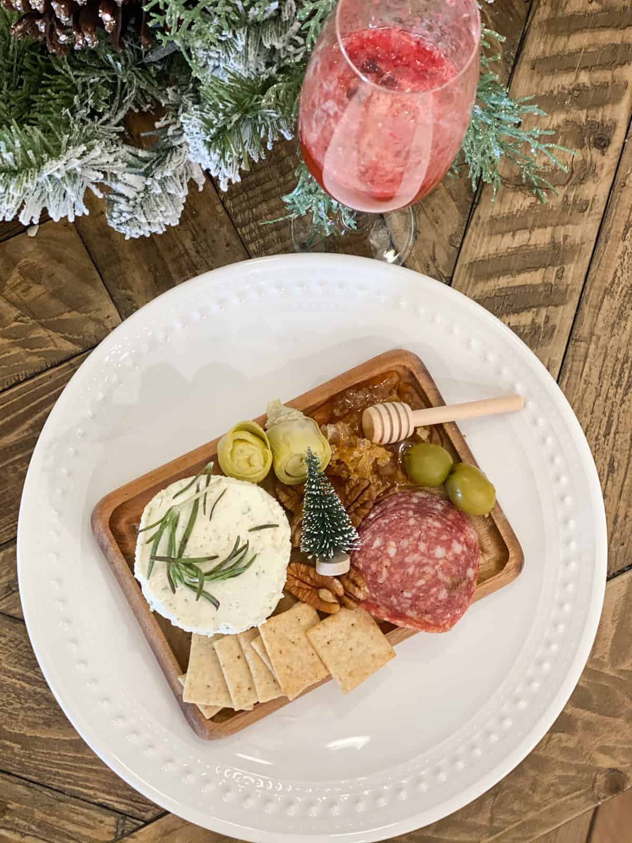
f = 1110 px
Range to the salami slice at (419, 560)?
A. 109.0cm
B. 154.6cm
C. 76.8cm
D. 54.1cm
D
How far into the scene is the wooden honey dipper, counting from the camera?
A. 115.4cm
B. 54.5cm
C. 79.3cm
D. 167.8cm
B
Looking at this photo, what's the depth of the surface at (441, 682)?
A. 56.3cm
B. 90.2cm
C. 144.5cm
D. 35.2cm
A
